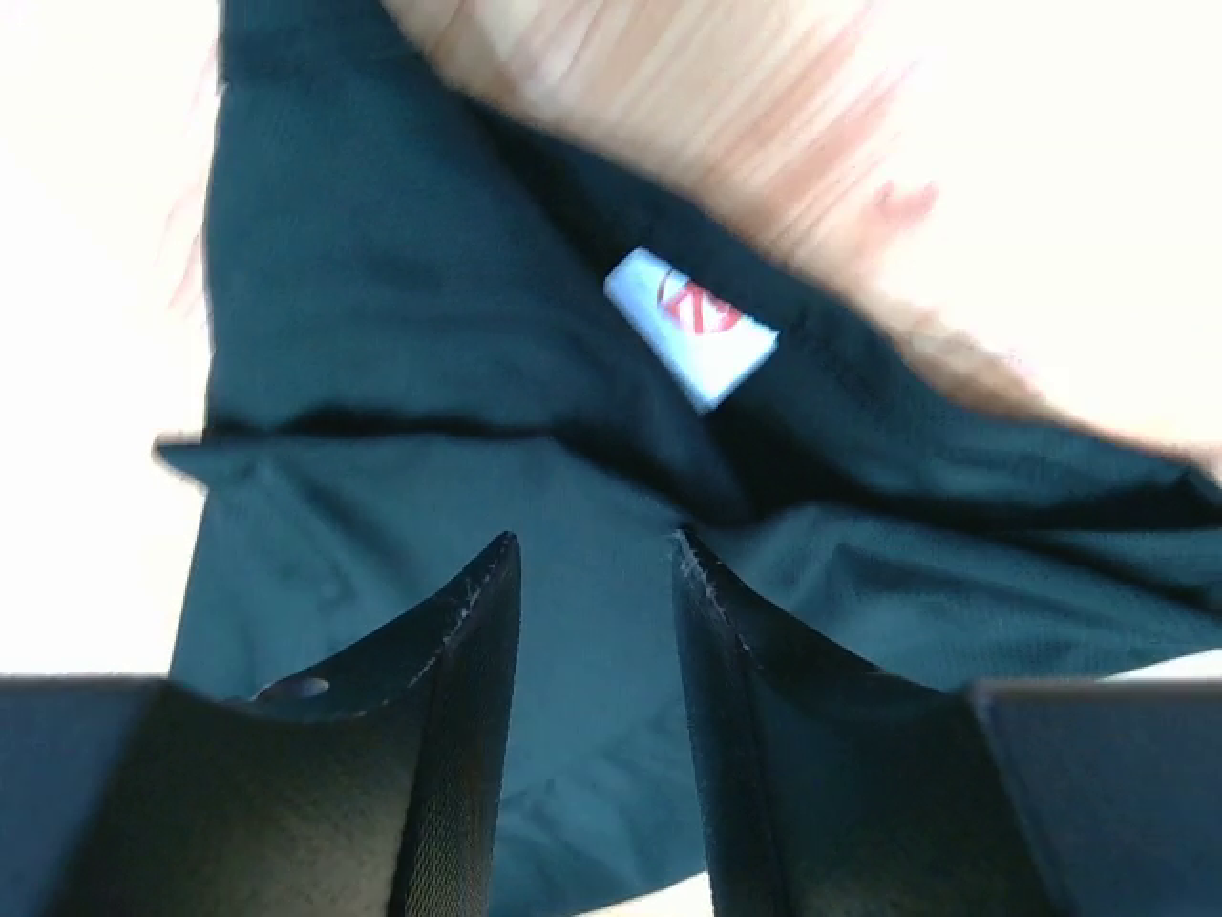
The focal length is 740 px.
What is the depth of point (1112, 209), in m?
0.108
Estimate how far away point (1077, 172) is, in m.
0.105
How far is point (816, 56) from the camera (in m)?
0.103
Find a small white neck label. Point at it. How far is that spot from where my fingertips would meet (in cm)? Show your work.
Where the fingertips would meet: at (597, 556), depth ≈ 14.9 cm
Small white neck label: at (692, 329), depth ≈ 13.3 cm
Forward = object depth − fingertip depth = 13.3 − 14.9 = -1.6 cm
Right of the fingertips ≈ 1.7 cm
Down from the fingertips ≈ -4.3 cm
Total distance = √(forward² + right² + down²) = √((-1.6)² + 1.7² + (-4.3)²) = 4.9 cm
